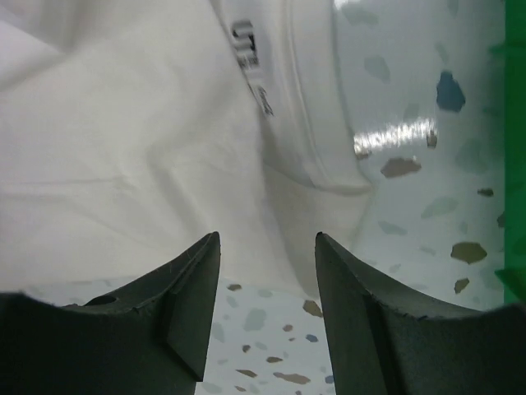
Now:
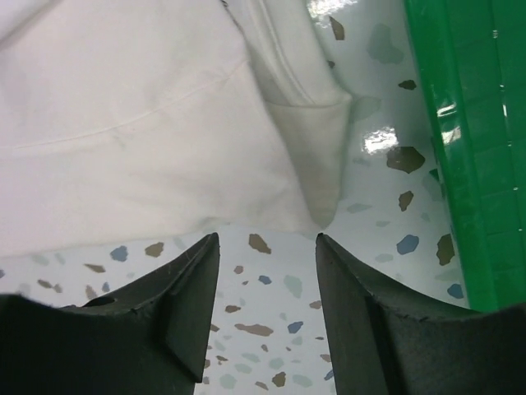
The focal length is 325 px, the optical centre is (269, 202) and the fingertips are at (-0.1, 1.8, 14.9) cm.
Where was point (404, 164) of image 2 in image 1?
[467, 255]
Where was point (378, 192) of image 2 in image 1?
[437, 276]
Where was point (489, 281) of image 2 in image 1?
out of view
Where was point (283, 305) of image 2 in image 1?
[324, 360]
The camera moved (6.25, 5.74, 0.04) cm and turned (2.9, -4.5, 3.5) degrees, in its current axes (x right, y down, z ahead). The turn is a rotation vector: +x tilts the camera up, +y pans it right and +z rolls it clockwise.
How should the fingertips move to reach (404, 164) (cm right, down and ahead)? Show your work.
Match in image 1: (467, 255)
Lens distortion: small
With the camera's turn undone = (467, 255) rotated by (-2.9, 4.5, -3.5) degrees = (510, 262)
Parallax in x = 510 - 404 = 106 px
Pixels from centre = 510 - 269 = 241 px
Depth = (focal length * move right - pixels from centre * move ahead) / parallax = (325 * 6.25 - 241 * 0.04) / 106 = (2031.25 - 9.64) / 106 = 2021.61 / 106 = 19.1 cm
Right of the camera = (x - centre x) * depth / focal length = (404 - 269) * 19.1 / 325 = 7.9 cm
Down from the camera = (y - centre y) * depth / focal length = (164 - 202) * 19.1 / 325 = -2.2 cm
Offset = (right, down, depth) - fingertips = (7.9, -2.2, 19.1) - (-0.1, 1.8, 14.9) = (8.0, -4.0, 4.2) cm
Between the fingers? no
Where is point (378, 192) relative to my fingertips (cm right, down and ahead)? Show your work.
Match in image 1: (437, 276)
Lens distortion: small
With the camera's turn undone = (437, 276) rotated by (-2.9, 4.5, -3.5) degrees = (478, 286)
Parallax in x = 478 - 378 = 100 px
Pixels from centre = 478 - 269 = 209 px
Depth = (focal length * move right - pixels from centre * move ahead) / parallax = (325 * 6.25 - 209 * 0.04) / 100 = (2031.25 - 8.36) / 100 = 2022.89 / 100 = 20.2 cm
Right of the camera = (x - centre x) * depth / focal length = (378 - 269) * 20.2 / 325 = 6.8 cm
Down from the camera = (y - centre y) * depth / focal length = (192 - 202) * 20.2 / 325 = -0.6 cm
Offset = (right, down, depth) - fingertips = (6.8, -0.6, 20.2) - (-0.1, 1.8, 14.9) = (6.9, -2.4, 5.3) cm
Between the fingers? no
